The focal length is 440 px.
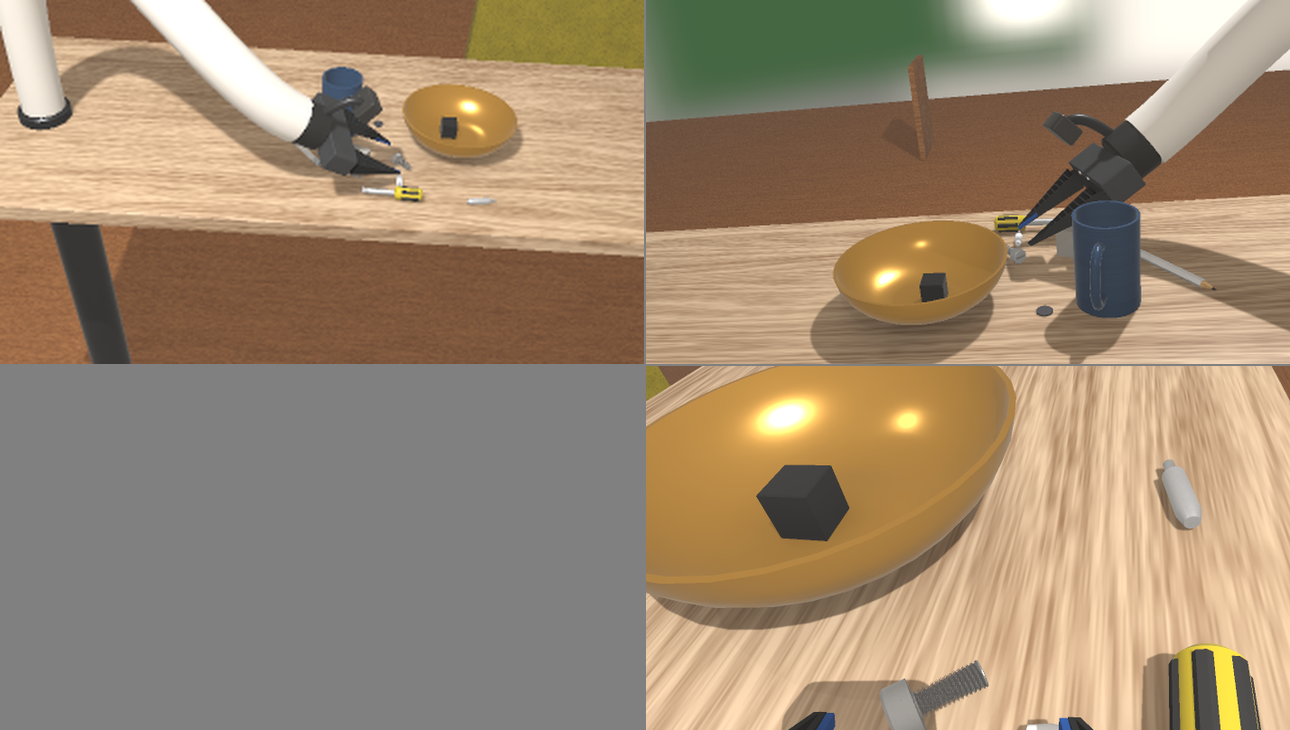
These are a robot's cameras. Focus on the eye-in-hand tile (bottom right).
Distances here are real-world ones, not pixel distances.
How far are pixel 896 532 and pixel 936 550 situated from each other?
0.068m

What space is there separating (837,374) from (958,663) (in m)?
0.209

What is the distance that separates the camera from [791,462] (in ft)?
0.901

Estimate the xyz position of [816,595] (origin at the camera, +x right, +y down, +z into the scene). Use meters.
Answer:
(-0.053, 0.016, 0.154)

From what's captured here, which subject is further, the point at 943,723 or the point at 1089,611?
the point at 1089,611

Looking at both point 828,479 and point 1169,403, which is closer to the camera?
point 828,479

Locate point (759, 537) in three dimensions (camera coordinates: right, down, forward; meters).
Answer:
(-0.110, -0.006, 0.233)

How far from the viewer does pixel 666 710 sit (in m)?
0.169

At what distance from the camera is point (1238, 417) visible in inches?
9.95

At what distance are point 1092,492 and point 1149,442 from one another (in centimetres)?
5.5

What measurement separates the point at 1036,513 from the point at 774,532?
0.450 feet

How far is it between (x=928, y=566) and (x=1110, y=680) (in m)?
0.093

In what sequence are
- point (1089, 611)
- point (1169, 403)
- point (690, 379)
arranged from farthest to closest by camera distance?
point (690, 379)
point (1169, 403)
point (1089, 611)

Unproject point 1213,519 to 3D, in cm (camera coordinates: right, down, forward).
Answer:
(11.0, -1.3, 19.8)

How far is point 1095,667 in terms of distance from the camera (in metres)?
0.154

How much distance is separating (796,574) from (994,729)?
81 millimetres

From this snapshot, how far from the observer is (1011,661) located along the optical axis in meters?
0.161

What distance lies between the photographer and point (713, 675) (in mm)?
178

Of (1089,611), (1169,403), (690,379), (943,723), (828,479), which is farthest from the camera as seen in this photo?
(690,379)

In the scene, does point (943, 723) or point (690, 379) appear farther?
point (690, 379)

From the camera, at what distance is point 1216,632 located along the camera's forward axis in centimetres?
15.7

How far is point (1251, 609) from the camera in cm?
16.1

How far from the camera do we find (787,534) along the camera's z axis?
0.740 ft
